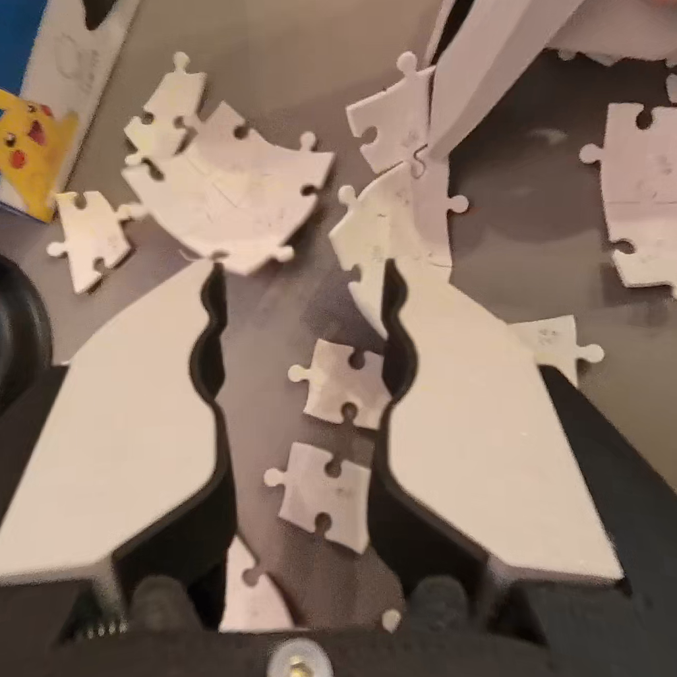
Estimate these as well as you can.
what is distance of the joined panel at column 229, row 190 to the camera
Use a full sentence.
The camera sees the joined panel at column 229, row 190 at a depth of 7.3 inches.
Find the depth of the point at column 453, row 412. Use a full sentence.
The photo places the point at column 453, row 412 at a depth of 3.3 inches.
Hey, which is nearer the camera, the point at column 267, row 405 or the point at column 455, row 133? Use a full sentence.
Of the point at column 267, row 405 and the point at column 455, row 133, nearest the camera position is the point at column 455, row 133.
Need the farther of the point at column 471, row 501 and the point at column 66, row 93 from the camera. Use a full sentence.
Comparing how far the point at column 471, row 501 and the point at column 66, row 93 are from the camera, the farther is the point at column 66, row 93.
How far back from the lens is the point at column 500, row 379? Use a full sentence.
The point at column 500, row 379 is at a depth of 3.6 inches.
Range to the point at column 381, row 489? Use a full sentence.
The distance from the camera to the point at column 381, row 489 is 2.9 inches.
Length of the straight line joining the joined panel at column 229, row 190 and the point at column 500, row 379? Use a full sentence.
The joined panel at column 229, row 190 and the point at column 500, row 379 sit about 5.1 inches from each other.
